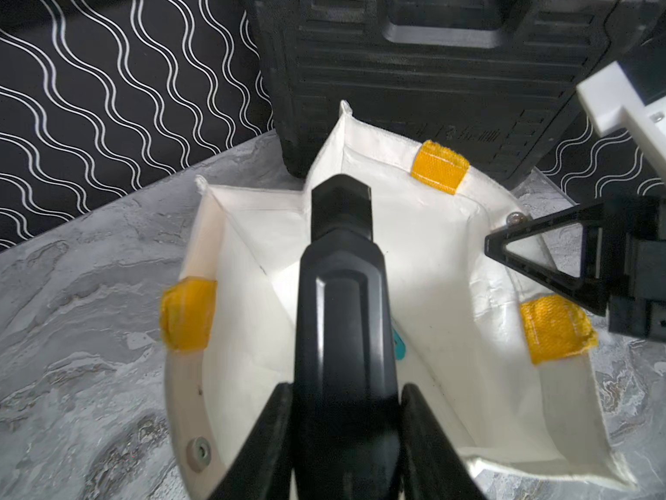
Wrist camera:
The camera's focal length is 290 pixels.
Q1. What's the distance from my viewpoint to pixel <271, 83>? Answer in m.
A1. 0.318 meters

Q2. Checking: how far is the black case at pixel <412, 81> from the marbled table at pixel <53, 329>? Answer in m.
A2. 0.518 meters

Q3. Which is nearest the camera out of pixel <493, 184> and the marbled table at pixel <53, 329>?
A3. Pixel <493, 184>

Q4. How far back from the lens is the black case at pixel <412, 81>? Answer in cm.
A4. 29.2 centimeters

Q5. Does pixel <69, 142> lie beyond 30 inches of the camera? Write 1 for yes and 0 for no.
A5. 0

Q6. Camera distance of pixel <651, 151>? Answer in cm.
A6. 13.1 centimeters

